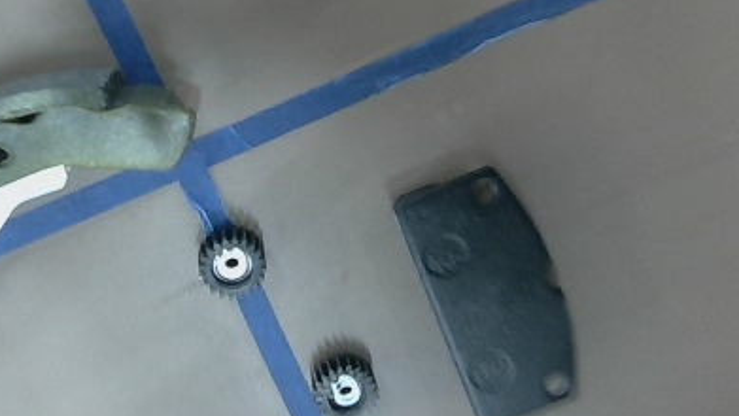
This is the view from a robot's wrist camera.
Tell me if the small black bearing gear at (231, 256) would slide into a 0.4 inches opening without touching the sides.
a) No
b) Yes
a
